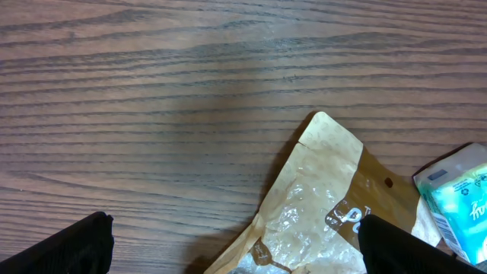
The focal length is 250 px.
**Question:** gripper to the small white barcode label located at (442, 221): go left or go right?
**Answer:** right

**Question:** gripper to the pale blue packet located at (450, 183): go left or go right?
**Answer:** right

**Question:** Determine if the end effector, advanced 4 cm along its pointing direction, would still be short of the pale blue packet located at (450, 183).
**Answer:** yes

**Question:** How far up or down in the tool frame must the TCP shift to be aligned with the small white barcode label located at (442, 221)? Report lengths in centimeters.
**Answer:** down: 6.1 cm

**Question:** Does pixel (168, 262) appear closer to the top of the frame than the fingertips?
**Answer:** no

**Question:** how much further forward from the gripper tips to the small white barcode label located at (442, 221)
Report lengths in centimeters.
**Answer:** 6.6 cm

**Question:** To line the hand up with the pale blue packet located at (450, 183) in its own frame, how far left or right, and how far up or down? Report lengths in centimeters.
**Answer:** right: 14.1 cm / down: 2.6 cm

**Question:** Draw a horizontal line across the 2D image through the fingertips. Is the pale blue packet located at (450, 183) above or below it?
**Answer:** above

